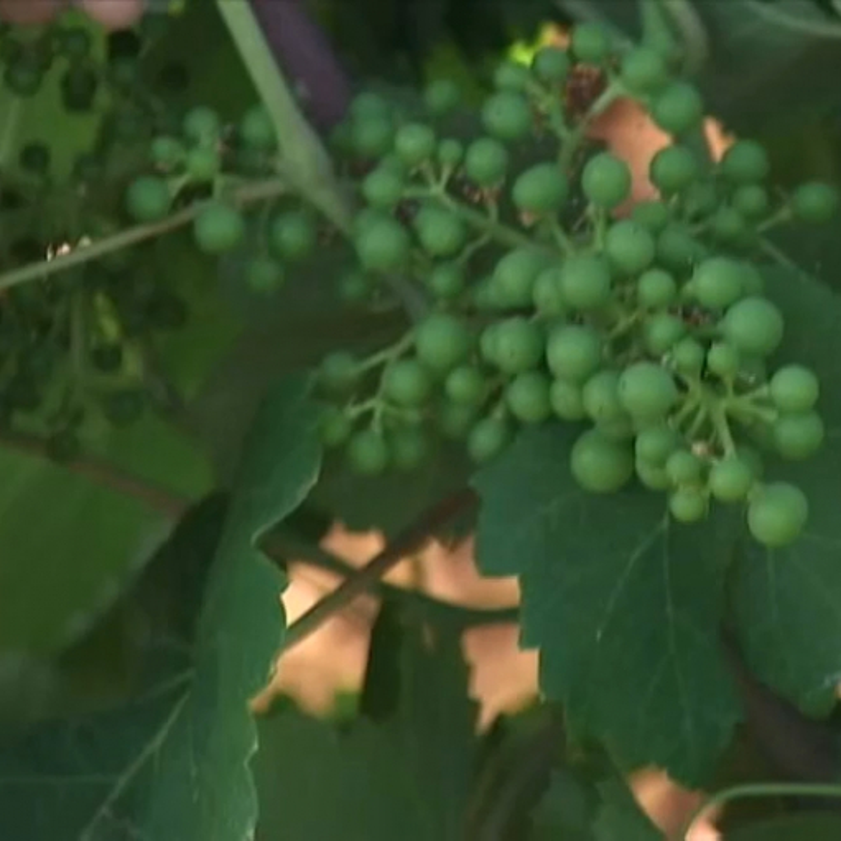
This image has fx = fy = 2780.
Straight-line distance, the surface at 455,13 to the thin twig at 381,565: eighteen centimetres.
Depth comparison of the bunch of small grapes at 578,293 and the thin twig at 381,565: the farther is the thin twig.
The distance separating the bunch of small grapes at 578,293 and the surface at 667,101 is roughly five centimetres.
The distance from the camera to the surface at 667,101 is forty-eight centimetres.
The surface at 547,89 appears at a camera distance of forty-eight centimetres.
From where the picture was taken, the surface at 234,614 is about forty-seven centimetres away.
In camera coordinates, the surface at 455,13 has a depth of sixty-six centimetres.
